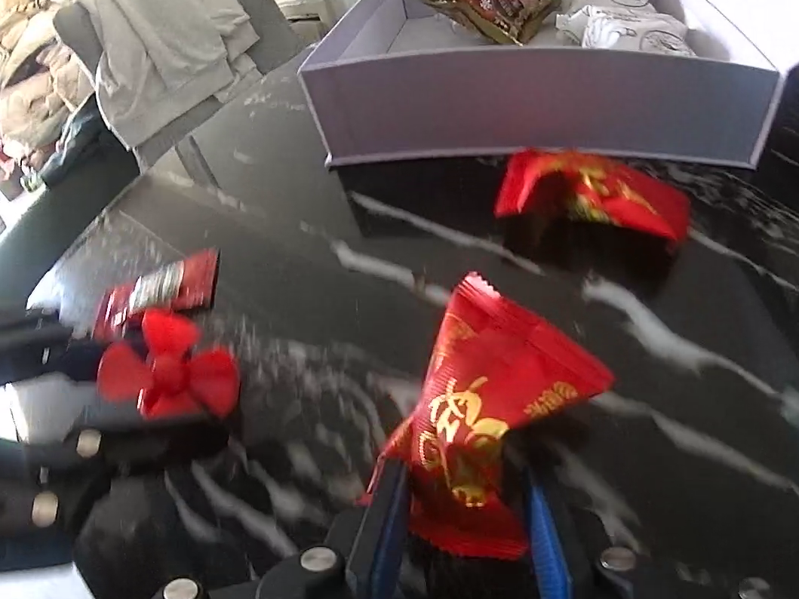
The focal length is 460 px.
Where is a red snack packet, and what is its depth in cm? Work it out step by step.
Position in the image: (500, 368)
Opposite edges: (428, 542), (542, 319)
Size in pixels = sqrt((542 - 428)**2 + (542 - 319)**2) = 250 px
Real size ~ 6.8 cm
Depth = focal length * real size / size in pixels = 460 * 6.8 / 250 = 12.5 cm
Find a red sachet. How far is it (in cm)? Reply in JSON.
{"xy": [177, 287], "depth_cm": 18.6}
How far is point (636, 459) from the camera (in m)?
0.132
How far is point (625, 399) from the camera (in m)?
0.142
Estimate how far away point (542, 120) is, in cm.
19.2
